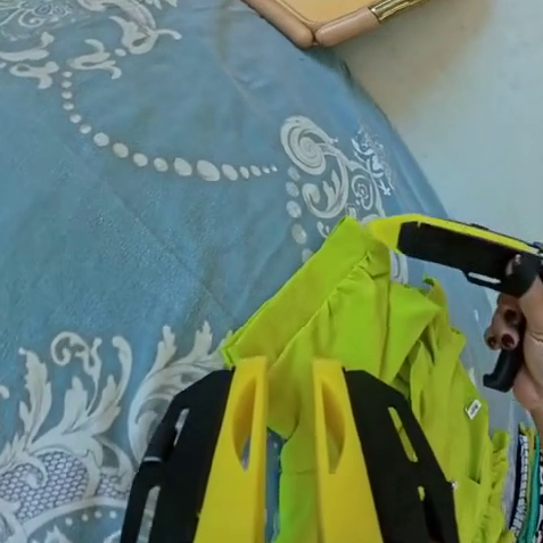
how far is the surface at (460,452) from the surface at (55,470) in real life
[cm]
54.5cm
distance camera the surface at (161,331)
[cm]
18.6cm
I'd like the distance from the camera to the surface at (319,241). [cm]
32.3cm
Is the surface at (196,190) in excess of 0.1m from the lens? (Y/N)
Y
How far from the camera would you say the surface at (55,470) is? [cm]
11.5cm
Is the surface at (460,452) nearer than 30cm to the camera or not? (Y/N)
N
